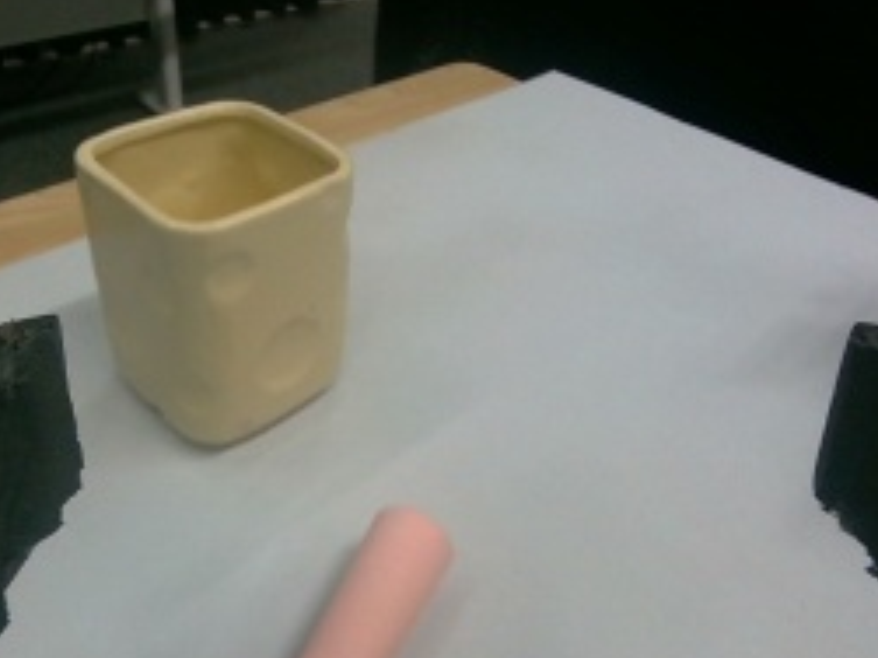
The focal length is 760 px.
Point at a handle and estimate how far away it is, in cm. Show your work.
Location: (362, 624)
Opposite edges: (321, 615), (392, 653)
Span in the image = √((392 − 321)² + (653 − 615)²) = 81 px
True span ≈ 2.4 cm
Distance = focal length × true span ÷ span in the image = 760 × 2.4 ÷ 81 = 22.5 cm
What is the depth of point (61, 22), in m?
1.648
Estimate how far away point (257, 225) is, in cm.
25.0
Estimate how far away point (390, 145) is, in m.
0.535
